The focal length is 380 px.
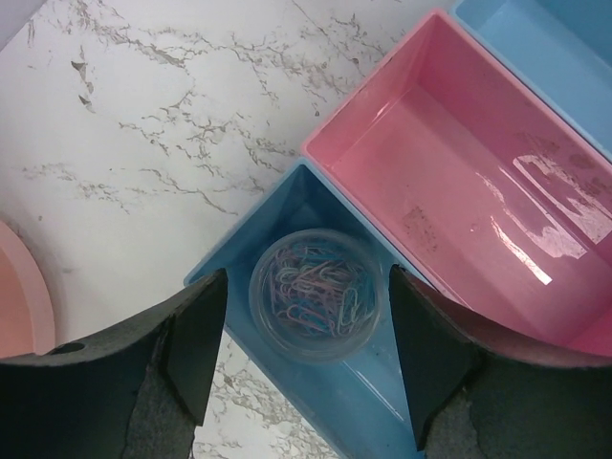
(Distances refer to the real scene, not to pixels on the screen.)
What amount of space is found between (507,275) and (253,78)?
0.183m

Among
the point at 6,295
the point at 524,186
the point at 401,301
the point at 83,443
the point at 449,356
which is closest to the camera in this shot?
the point at 83,443

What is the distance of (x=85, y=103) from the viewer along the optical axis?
0.241m

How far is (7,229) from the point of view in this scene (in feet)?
0.758

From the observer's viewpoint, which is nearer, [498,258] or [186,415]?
[186,415]

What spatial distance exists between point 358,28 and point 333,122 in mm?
101

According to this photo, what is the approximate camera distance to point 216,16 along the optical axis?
0.745 feet

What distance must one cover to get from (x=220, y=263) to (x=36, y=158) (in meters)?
0.173

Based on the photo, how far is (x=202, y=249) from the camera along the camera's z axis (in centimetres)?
23.1

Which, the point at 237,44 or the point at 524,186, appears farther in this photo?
the point at 237,44

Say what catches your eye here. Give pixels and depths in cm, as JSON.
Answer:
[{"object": "pink bin", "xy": [459, 191], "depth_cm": 20.4}]

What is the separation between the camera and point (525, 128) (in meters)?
0.151

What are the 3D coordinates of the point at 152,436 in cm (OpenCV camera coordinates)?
(-3.5, 4.5, 8.1)

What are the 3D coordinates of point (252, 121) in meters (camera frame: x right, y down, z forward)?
(-0.035, -0.065, 0.225)

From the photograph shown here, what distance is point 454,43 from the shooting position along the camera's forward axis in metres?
0.141

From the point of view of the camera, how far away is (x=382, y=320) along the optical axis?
0.211 m

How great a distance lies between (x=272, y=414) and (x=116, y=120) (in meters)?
0.209

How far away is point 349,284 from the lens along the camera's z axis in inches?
6.73
